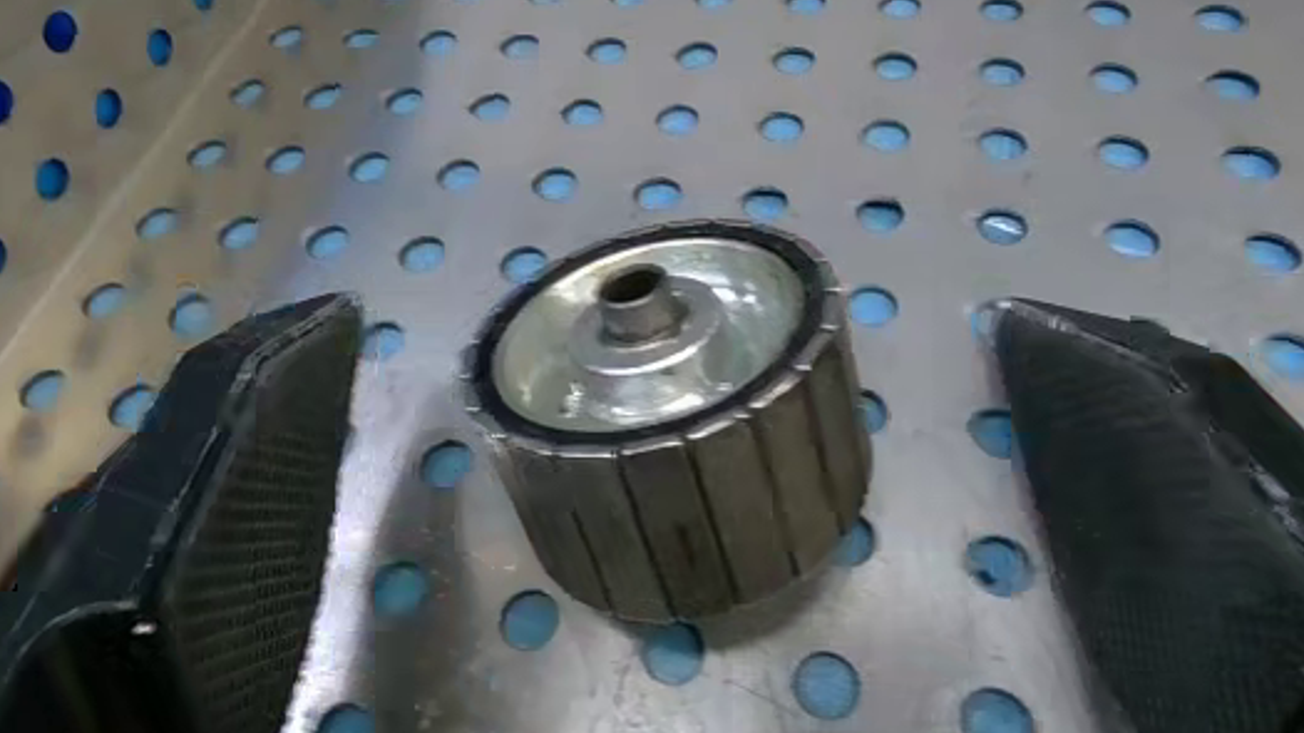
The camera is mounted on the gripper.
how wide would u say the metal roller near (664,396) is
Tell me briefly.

Edge to edge, the metal roller near (664,396) spans 3.2 centimeters.

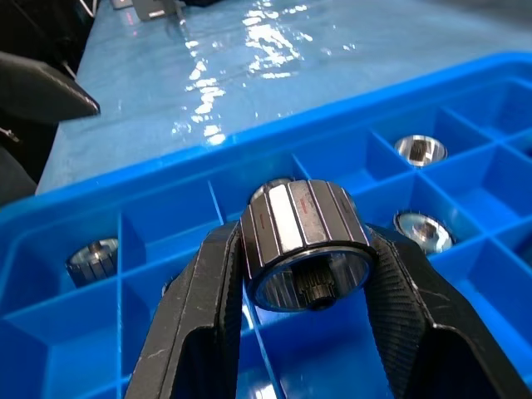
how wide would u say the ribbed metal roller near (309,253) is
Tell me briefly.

Edge to edge, the ribbed metal roller near (309,253) spans 3.1 centimeters.

